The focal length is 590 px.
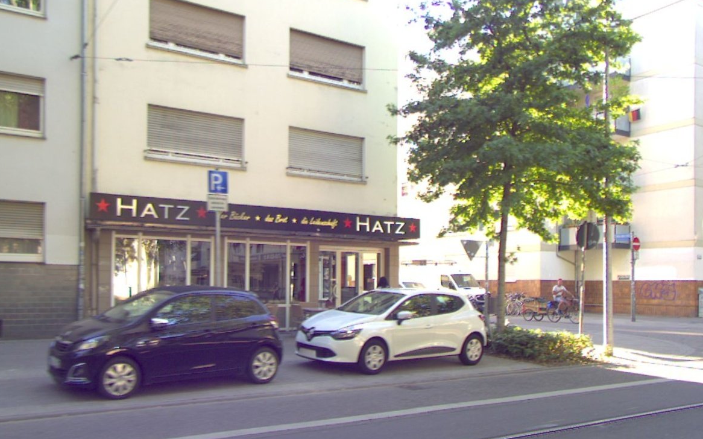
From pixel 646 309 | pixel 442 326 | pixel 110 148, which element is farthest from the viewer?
pixel 646 309

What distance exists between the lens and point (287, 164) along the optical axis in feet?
56.7

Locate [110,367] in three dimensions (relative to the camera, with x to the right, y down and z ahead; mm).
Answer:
(-3207, 1877, 7452)

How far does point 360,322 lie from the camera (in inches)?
409

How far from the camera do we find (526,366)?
448 inches

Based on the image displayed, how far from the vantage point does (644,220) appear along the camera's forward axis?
1251 inches

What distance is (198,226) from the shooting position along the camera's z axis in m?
14.9

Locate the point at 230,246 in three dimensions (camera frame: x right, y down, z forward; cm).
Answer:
(-456, 96, 2185)

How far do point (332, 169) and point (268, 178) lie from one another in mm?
2304

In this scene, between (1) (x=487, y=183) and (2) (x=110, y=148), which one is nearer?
(2) (x=110, y=148)

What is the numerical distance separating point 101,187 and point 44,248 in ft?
6.42

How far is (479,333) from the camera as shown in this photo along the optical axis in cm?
1222

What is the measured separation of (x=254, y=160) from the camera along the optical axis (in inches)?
651

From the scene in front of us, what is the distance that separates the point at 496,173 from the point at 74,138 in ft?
33.5

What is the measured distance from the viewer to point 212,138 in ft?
52.4

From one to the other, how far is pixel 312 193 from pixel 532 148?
6.53 m

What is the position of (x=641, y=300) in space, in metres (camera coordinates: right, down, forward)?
(14.35, 3.96, 31.44)

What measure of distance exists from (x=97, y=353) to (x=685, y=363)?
430 inches

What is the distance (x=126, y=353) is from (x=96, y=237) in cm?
688

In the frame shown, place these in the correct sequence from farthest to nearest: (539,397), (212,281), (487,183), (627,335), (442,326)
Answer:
(627,335), (487,183), (212,281), (442,326), (539,397)

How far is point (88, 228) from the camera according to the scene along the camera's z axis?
13.6 m

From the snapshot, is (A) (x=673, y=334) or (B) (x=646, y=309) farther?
(B) (x=646, y=309)

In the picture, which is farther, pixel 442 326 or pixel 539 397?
pixel 442 326
